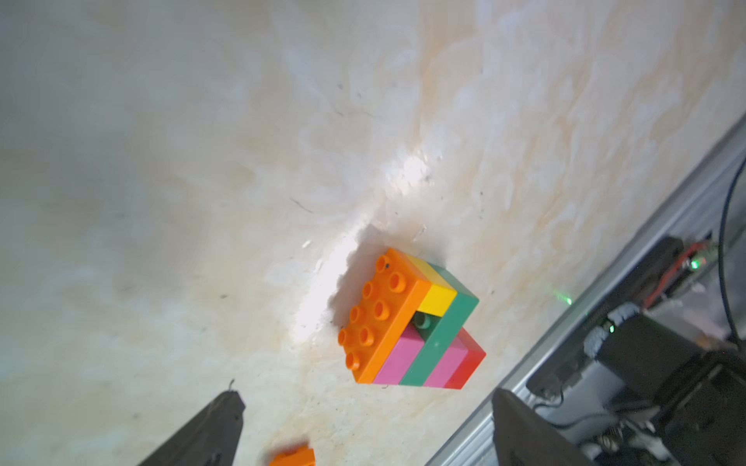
For alignment with the orange studded oblong brick seen at (394, 293), would you move the gripper left or right? right
Along the gripper's forward direction, how far do the fingertips have left to the orange studded oblong brick seen at (394, 293) (millimeters)? 46 mm
Seen from my wrist camera, is the orange studded oblong brick seen at (394, 293) above or below my line, and how far (millimeters)? up by 9 mm
